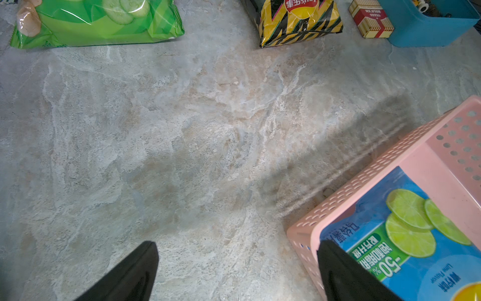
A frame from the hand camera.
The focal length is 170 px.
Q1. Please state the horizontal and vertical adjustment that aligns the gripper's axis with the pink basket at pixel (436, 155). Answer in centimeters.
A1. 35.0 cm right and 4.8 cm down.

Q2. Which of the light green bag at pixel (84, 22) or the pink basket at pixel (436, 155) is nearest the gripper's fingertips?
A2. Nearer: the light green bag

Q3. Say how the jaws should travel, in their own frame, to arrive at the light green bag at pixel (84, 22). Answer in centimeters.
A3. 20.3 cm left, 13.2 cm up and 21.1 cm forward.

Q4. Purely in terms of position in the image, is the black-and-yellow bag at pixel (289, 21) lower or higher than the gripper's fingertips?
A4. Higher.

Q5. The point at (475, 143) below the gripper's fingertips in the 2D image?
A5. No.

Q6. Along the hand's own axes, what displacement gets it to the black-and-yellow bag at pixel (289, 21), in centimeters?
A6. 9.1 cm right, 14.7 cm up and 29.5 cm forward.

